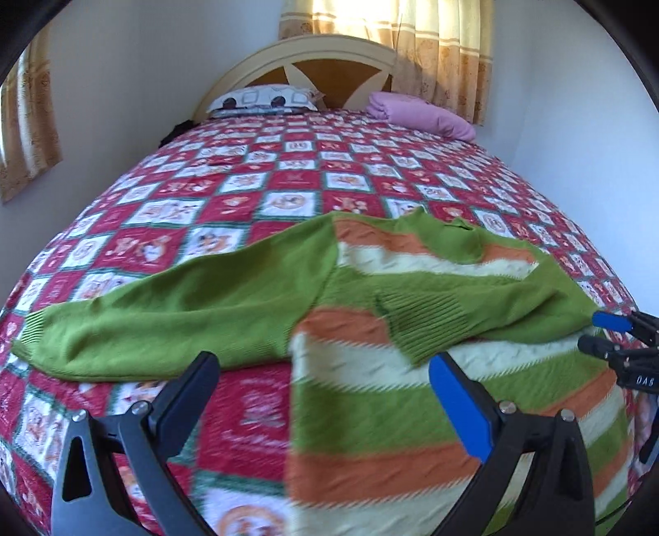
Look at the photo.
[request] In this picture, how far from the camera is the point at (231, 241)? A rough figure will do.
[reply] Approx. 30 cm
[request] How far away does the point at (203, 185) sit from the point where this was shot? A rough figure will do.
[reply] Approx. 43 cm
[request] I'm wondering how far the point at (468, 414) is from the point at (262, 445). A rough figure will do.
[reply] Approx. 14 cm
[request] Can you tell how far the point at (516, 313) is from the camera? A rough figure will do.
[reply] Approx. 20 cm
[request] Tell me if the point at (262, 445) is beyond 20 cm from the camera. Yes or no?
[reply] No
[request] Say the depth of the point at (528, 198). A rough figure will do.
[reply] Approx. 58 cm
